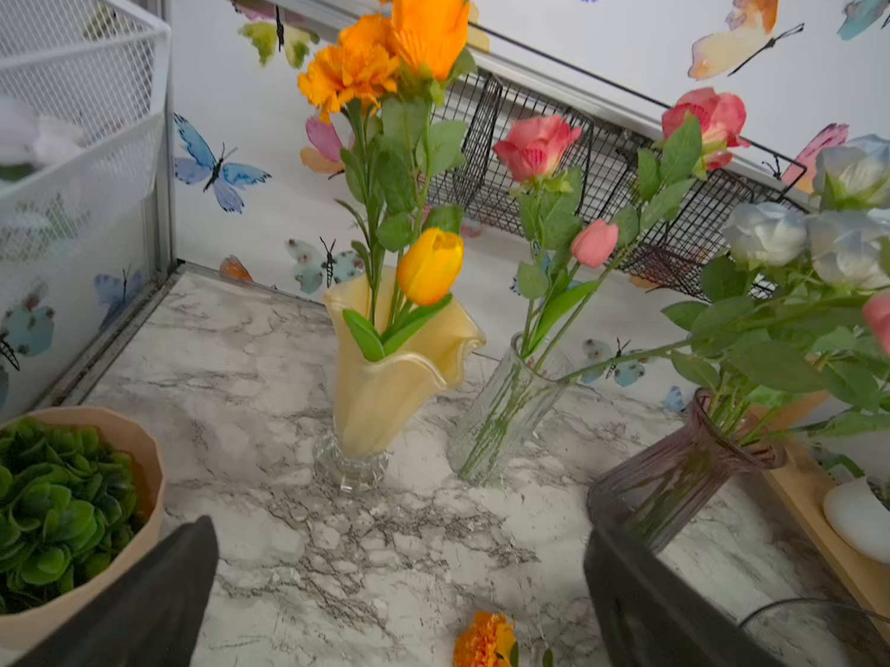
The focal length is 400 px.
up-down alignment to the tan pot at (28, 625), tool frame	6.7 inches down
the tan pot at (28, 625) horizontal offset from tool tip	8.7 inches to the left
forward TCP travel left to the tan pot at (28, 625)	2.8 inches
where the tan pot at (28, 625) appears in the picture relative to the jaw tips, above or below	below
